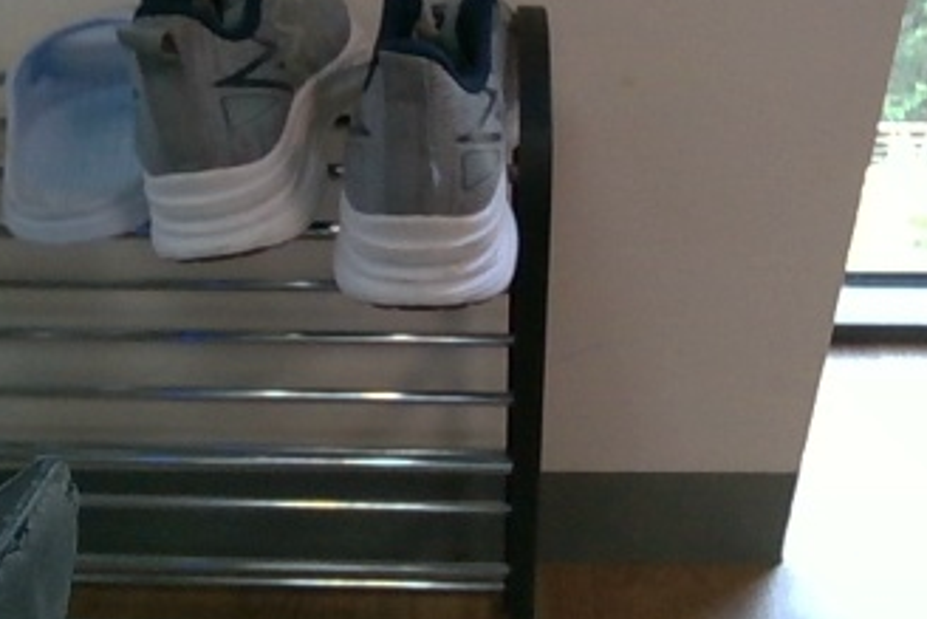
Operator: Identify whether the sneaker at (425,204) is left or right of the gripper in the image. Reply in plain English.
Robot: For alignment with the sneaker at (425,204), the direction of travel is left.
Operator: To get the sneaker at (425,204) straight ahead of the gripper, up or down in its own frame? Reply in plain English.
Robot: In the gripper frame, pointing straight at the sneaker at (425,204) requires the gripper to move down.
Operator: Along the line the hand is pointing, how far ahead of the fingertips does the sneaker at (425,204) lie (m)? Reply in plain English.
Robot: Along the tool axis, the sneaker at (425,204) sits beyond the tool tip by 0.354m.
